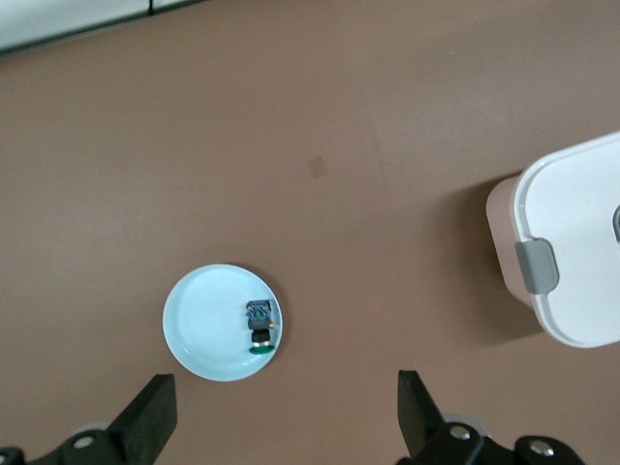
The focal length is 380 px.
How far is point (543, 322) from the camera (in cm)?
44.7
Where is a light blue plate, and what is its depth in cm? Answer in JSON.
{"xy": [207, 334], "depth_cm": 59.7}
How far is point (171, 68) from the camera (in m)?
0.57
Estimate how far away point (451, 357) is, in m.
0.60
